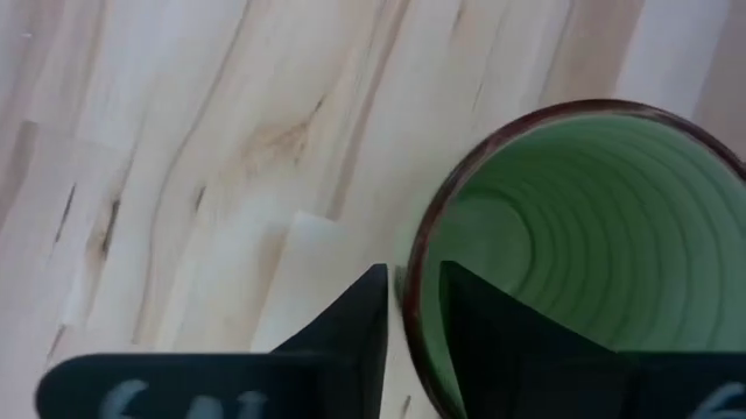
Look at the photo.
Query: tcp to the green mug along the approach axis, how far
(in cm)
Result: 3.2
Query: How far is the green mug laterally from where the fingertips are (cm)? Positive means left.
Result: -6.6
